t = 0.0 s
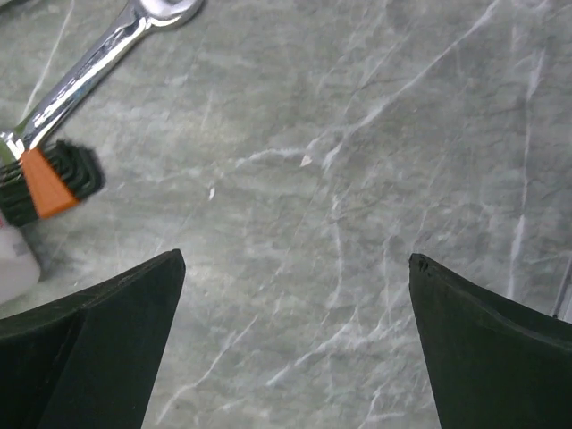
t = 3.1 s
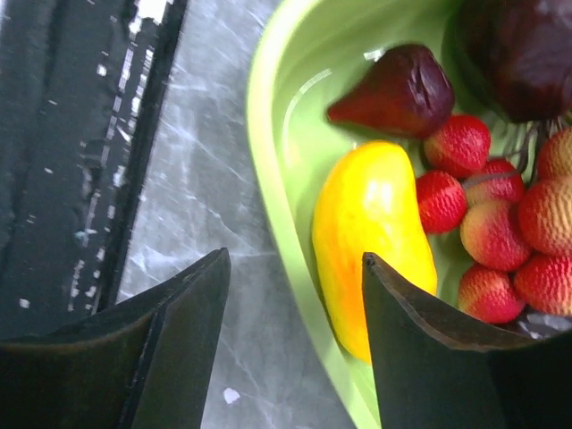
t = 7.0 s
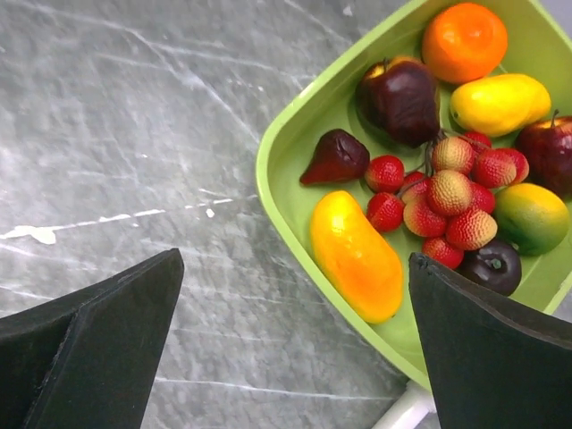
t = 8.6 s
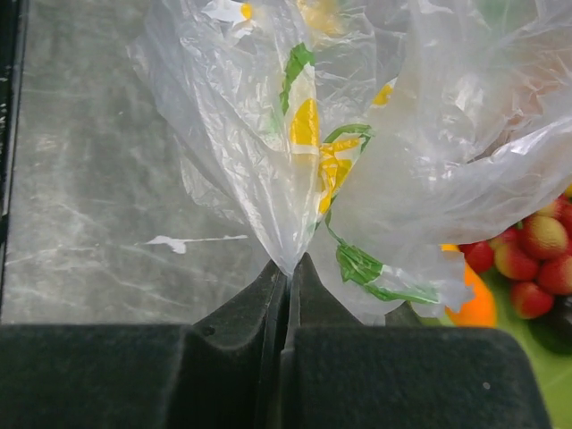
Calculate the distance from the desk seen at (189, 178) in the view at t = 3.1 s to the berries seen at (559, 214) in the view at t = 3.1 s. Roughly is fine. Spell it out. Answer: Eighteen centimetres.
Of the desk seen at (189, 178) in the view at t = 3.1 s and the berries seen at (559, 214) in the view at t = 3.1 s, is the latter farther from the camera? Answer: No.
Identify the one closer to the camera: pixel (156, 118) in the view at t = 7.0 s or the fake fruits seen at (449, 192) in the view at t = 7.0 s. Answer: The fake fruits seen at (449, 192) in the view at t = 7.0 s.
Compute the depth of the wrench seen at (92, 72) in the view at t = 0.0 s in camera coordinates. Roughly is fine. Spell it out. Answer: Twenty-nine centimetres.
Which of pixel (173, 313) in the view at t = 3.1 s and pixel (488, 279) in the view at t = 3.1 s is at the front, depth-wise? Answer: Pixel (173, 313) in the view at t = 3.1 s.
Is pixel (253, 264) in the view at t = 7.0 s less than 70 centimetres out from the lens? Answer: Yes.
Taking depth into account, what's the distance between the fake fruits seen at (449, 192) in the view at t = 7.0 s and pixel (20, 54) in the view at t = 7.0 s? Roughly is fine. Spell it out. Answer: Thirty-six centimetres.
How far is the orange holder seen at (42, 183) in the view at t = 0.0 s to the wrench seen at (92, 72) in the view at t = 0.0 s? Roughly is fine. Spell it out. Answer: Nine centimetres.
